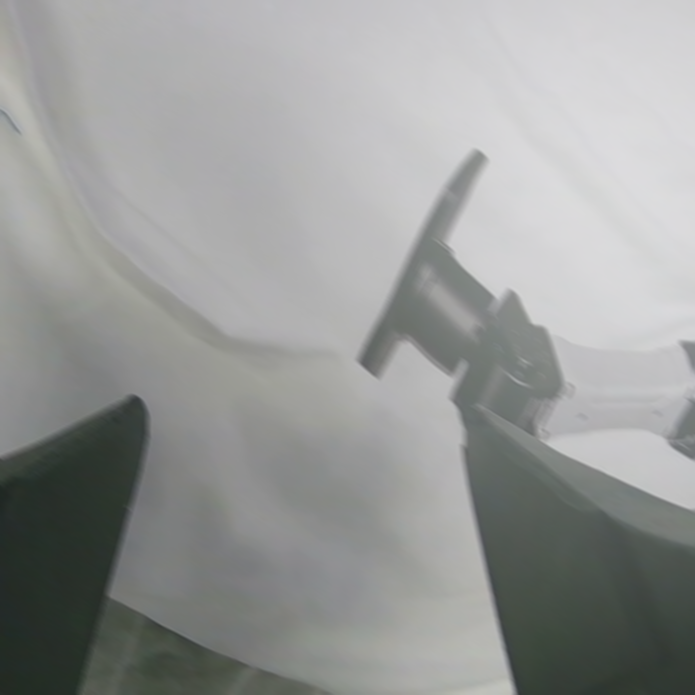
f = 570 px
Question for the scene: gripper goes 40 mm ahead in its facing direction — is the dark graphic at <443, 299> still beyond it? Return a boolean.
true

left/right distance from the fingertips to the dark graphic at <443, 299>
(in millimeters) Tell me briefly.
51 mm to the right, approximately.

